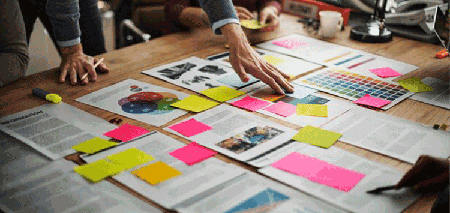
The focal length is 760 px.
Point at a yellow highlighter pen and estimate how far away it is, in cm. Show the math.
Location: (47, 95)
Opposite edges: (32, 90), (60, 100)
Size in pixels = √((60 - 32)² + (100 - 90)²) = 30 px
True size ≈ 6.3 cm
Distance from the camera = focal length · true size / size in pixels = 760 · 6.3 / 30 = 159.6 cm
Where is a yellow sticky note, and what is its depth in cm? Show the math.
Location: (156, 173)
Opposite edges: (132, 173), (180, 171)
Size in pixels = √((180 - 132)² + (173 - 171)²) = 48 px
True size ≈ 8.2 cm
Distance from the camera = focal length · true size / size in pixels = 760 · 8.2 / 48 = 129.8 cm
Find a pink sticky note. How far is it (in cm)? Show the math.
Location: (337, 177)
Opposite edges: (308, 178), (360, 179)
Size in pixels = √((360 - 308)² + (179 - 178)²) = 52 px
True size ≈ 8.8 cm
Distance from the camera = focal length · true size / size in pixels = 760 · 8.8 / 52 = 128.6 cm
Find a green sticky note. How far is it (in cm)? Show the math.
Location: (194, 104)
Opposite edges: (170, 104), (218, 103)
Size in pixels = √((218 - 170)² + (104 - 103)²) = 48 px
True size ≈ 9.8 cm
Distance from the camera = focal length · true size / size in pixels = 760 · 9.8 / 48 = 155.2 cm
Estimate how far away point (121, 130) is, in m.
1.441
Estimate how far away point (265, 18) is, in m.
2.040
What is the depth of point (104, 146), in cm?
138.0
